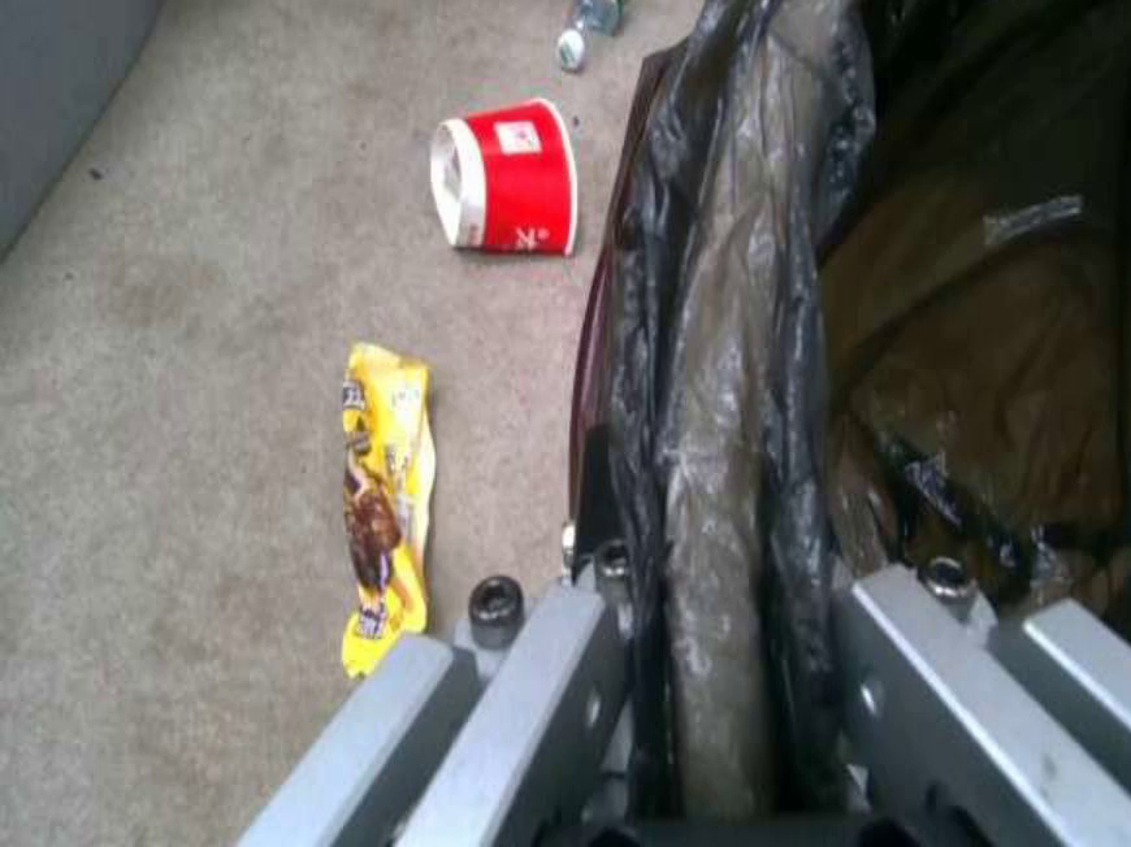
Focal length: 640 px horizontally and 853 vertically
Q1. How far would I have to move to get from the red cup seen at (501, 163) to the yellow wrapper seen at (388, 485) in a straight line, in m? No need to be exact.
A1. about 0.24 m

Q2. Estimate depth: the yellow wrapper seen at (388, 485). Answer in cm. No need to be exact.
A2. about 46 cm

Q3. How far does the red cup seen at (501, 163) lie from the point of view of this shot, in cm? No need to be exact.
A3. about 57 cm

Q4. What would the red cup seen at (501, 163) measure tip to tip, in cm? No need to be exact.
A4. about 15 cm

